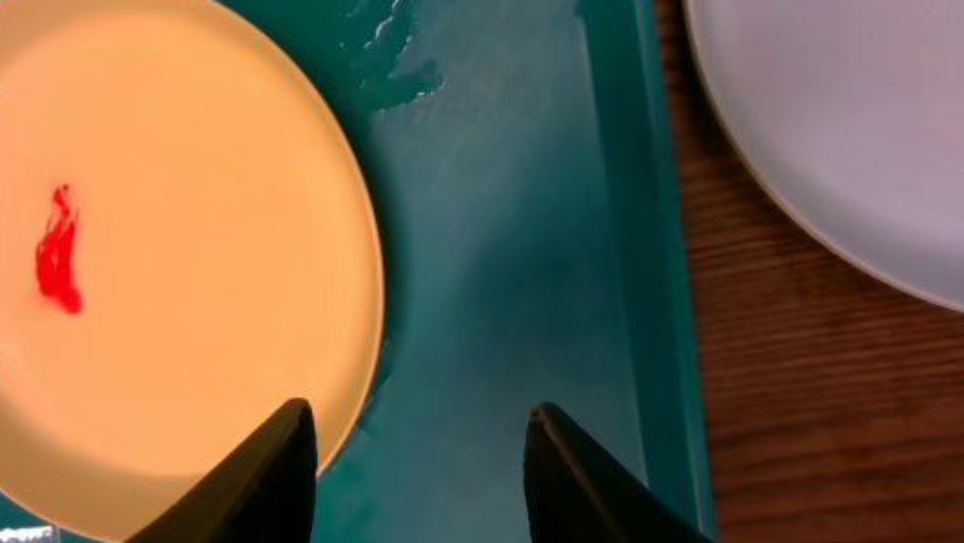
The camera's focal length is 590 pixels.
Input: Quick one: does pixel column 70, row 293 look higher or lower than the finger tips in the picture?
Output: Higher
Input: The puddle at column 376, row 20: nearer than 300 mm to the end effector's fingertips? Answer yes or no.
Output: Yes
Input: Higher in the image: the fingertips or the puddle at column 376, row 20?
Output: The puddle at column 376, row 20
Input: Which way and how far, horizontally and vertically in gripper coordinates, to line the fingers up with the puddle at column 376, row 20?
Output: 13 mm to the left / 51 mm up
